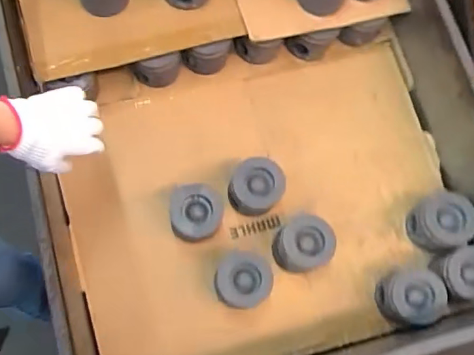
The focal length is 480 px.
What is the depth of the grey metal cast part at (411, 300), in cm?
81.2
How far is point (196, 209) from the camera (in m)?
0.797
